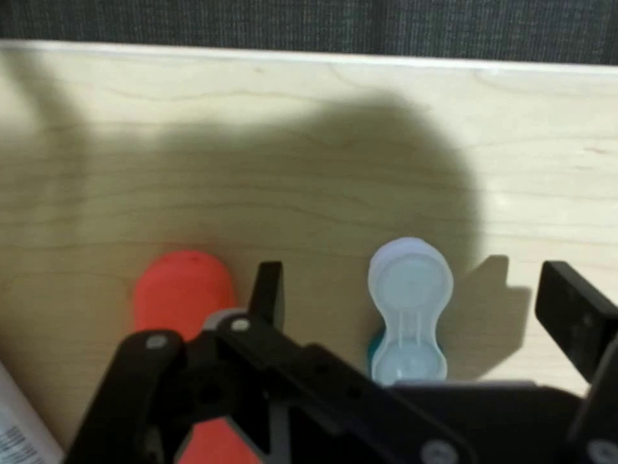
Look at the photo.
The surface at x=125, y=224 appears at a camera distance of 17.3cm.
The surface at x=110, y=245 has a depth from the camera of 17.6cm.
Measured from the camera, the surface at x=356, y=290 is 18.4cm away.
From the viewpoint of this photo, the surface at x=202, y=62 is 15.4cm away.
The 3D distance between the surface at x=314, y=298 and the surface at x=356, y=290 comes to 1.7cm.
Comparing the surface at x=510, y=386 with the surface at x=59, y=415, the nearer to the camera is the surface at x=510, y=386.
